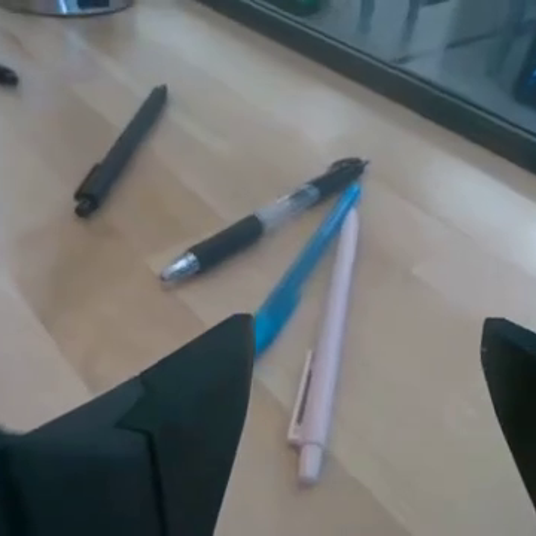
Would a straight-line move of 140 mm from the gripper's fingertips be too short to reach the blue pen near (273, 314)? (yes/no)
No.

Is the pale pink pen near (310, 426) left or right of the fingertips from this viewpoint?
Left.

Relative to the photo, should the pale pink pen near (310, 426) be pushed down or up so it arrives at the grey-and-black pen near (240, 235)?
Up.

